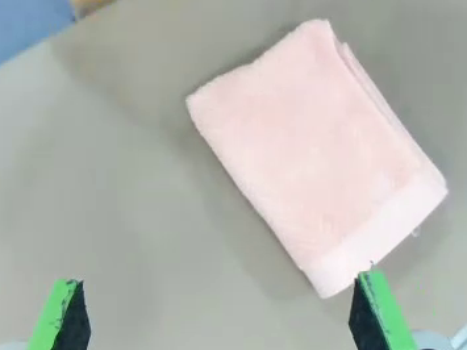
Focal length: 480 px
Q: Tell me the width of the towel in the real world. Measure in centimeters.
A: around 24.8 cm
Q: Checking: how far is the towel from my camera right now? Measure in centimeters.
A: around 49.8 cm
